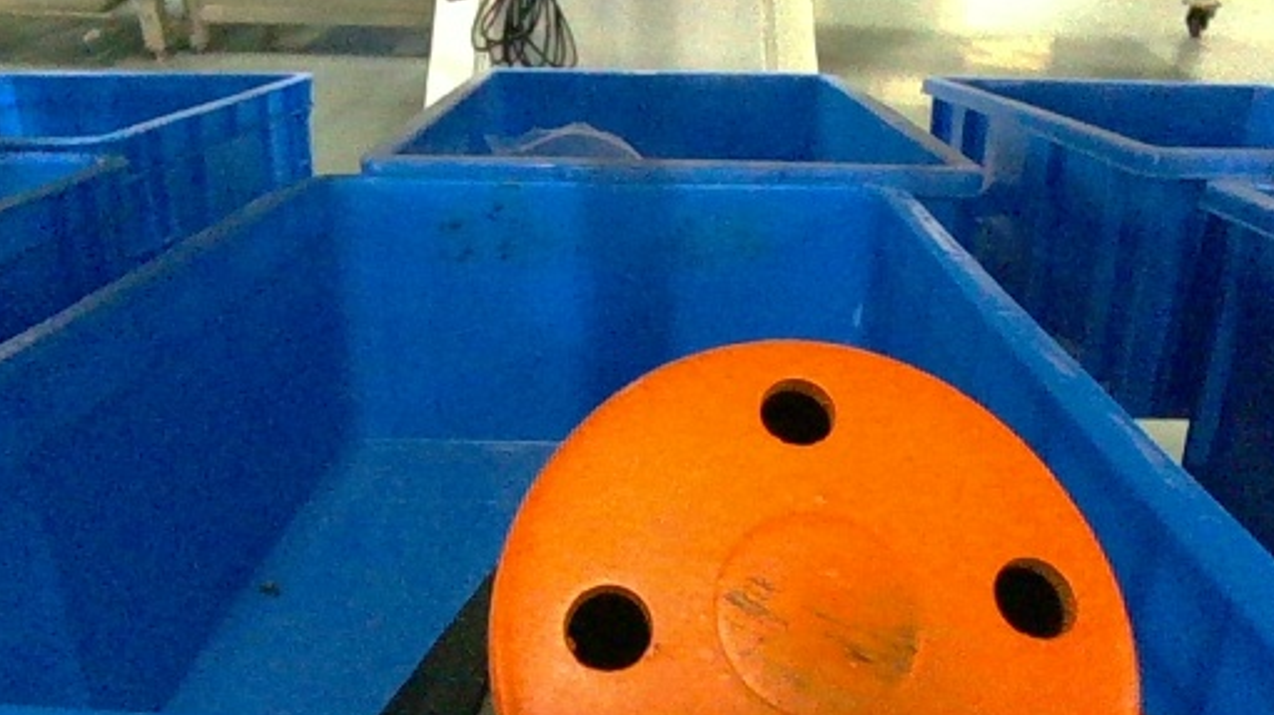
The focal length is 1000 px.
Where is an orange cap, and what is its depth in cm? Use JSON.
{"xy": [816, 681], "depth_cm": 6.3}
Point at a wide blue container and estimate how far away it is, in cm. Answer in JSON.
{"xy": [1098, 168], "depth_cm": 62.5}
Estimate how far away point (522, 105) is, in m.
0.96
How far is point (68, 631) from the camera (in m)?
0.32
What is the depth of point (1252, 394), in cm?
51.9
